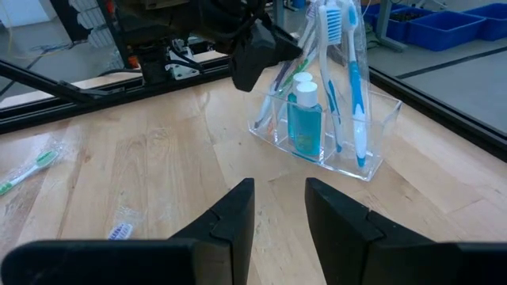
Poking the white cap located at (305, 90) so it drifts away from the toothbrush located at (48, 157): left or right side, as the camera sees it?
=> left
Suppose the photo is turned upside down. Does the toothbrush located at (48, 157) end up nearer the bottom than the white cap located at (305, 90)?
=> no
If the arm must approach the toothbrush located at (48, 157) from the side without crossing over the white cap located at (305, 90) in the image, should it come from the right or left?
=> left
